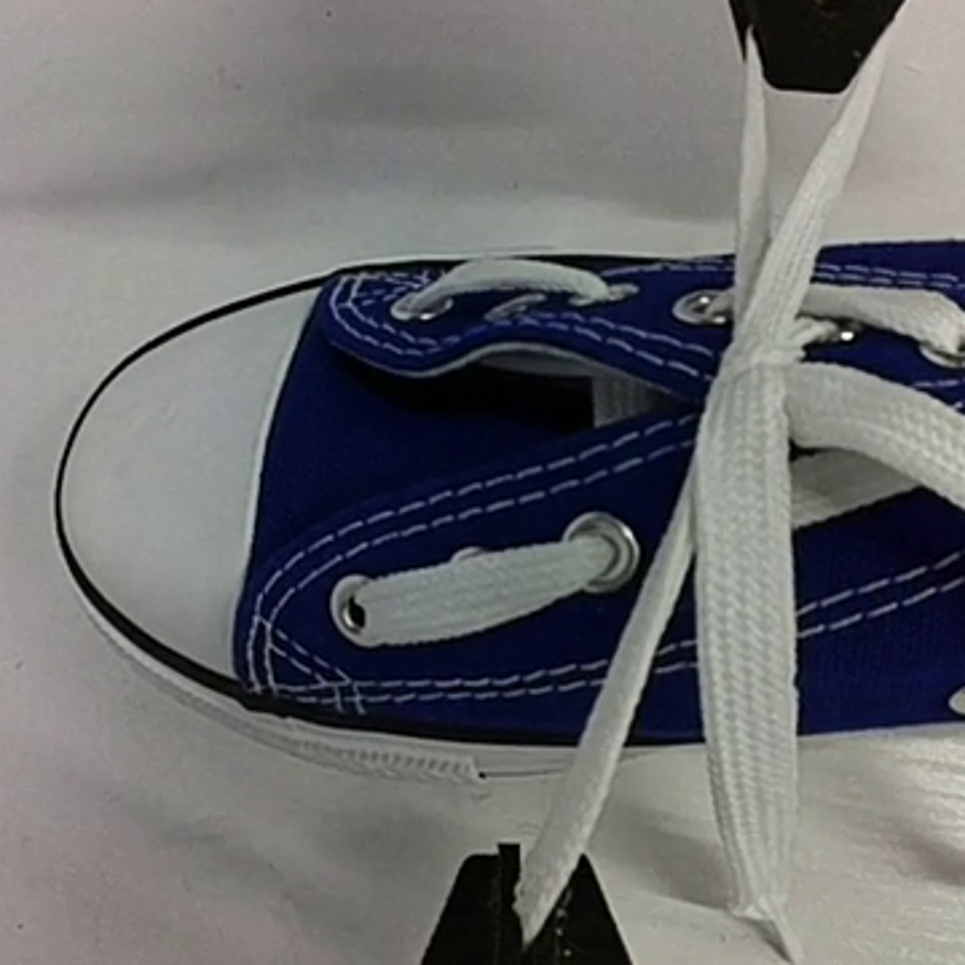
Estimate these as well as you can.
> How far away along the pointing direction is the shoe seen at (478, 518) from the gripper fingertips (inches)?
1.3 in.
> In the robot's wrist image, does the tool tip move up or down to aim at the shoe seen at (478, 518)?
Up.
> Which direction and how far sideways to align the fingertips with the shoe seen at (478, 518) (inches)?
Left by 0.3 in.
